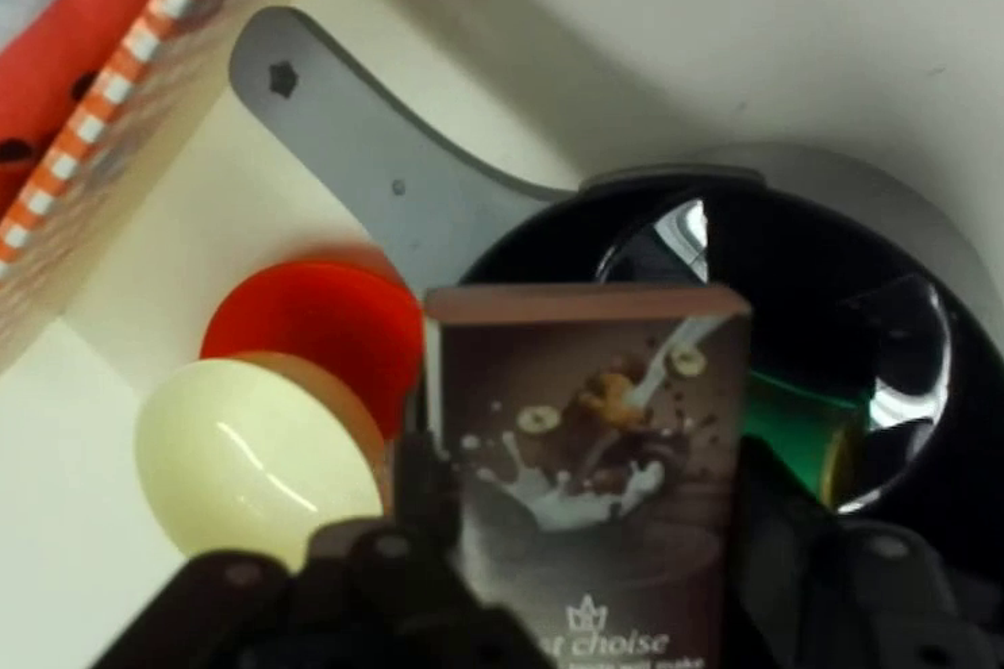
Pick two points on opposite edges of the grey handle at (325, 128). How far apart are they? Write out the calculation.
Real size ≈ 6.8 cm
Edge pixels: (230, 64), (494, 243)
Size in the image = sqrt((494 - 230)^2 + (243 - 64)^2) = 319 px
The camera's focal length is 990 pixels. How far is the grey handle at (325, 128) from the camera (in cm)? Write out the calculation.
Depth = focal length * real size / size in the image = 990 * 6.8 / 319 = 21.1 cm
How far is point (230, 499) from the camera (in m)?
0.297
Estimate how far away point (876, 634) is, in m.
0.099
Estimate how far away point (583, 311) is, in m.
0.145
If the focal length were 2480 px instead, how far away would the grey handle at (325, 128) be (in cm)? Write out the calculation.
Depth = focal length * real size / size in the image = 2480 * 6.8 / 319 = 52.9 cm
